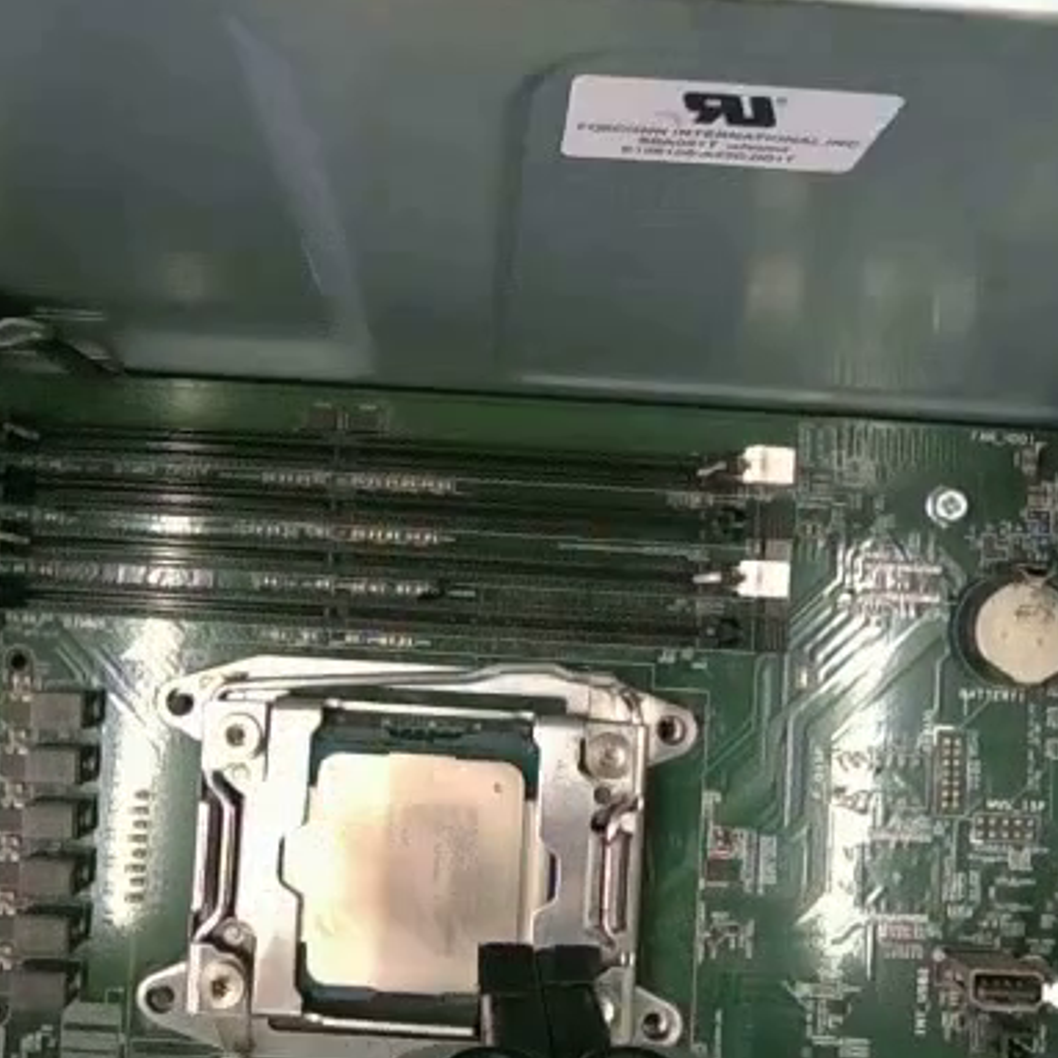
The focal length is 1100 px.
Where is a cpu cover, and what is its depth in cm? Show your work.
Position in the image: (236, 852)
Opposite edges: (197, 864), (639, 884)
Span in the image = sqrt((639 - 197)^2 + (884 - 864)^2) = 442 px
Real span: about 8.2 cm
Depth = focal length * real span / span in the image = 1100 * 8.2 / 442 = 20.4 cm
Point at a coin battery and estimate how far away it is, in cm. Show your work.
Position in the image: (1023, 628)
Opposite edges: (1016, 570), (1016, 686)
Span in the image = 686 - 570 = 116 px
Real span: about 2.2 cm
Depth = focal length * real span / span in the image = 1100 * 2.2 / 116 = 20.9 cm
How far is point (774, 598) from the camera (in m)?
0.196
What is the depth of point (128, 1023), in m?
0.206
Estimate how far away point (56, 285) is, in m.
0.176
